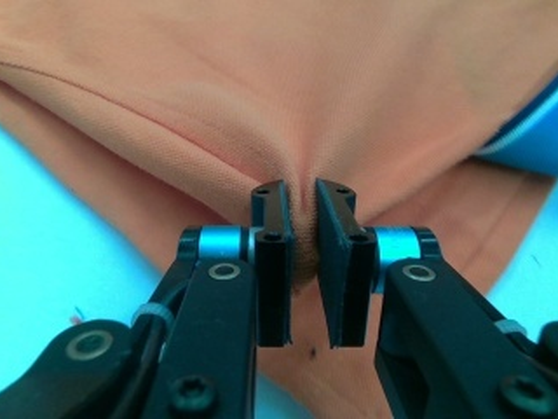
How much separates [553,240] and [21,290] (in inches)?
8.00

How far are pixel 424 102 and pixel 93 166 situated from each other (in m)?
0.127

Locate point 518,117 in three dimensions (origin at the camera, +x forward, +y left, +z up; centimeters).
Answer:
(13.6, -8.5, 3.3)

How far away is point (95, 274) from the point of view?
12.9cm

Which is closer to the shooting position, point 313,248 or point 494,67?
point 313,248

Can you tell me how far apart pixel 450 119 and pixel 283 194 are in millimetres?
83

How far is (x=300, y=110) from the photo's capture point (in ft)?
0.444

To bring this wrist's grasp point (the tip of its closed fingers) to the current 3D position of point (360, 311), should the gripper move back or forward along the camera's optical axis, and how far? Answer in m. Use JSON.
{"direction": "back", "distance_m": 0.032}

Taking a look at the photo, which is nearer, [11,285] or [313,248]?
[313,248]

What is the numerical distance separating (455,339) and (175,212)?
0.306 feet

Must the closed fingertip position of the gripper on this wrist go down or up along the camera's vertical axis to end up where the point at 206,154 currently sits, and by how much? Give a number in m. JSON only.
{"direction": "up", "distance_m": 0.023}

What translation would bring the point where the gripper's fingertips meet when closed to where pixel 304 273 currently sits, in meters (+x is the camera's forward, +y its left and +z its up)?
(-0.013, 0.000, -0.010)

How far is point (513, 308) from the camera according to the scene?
0.142 metres

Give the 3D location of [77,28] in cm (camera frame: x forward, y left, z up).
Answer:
(16.2, 8.9, 8.0)

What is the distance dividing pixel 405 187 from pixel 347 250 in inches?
2.21

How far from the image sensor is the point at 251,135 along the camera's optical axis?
0.386 feet

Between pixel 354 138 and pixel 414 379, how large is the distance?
80mm

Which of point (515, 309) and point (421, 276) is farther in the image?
point (515, 309)

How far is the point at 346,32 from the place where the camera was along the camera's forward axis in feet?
0.537

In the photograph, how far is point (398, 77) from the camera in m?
0.148

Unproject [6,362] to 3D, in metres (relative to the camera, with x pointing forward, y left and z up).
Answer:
(0.112, 0.084, -0.047)

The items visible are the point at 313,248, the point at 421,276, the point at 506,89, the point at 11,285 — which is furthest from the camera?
the point at 506,89

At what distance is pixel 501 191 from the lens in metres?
0.160

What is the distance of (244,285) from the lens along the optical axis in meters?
0.067

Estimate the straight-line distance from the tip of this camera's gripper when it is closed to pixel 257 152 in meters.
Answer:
0.027

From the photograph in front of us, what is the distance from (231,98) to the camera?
133 mm

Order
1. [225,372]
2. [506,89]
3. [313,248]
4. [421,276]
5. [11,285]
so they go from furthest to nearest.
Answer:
1. [506,89]
2. [11,285]
3. [313,248]
4. [421,276]
5. [225,372]
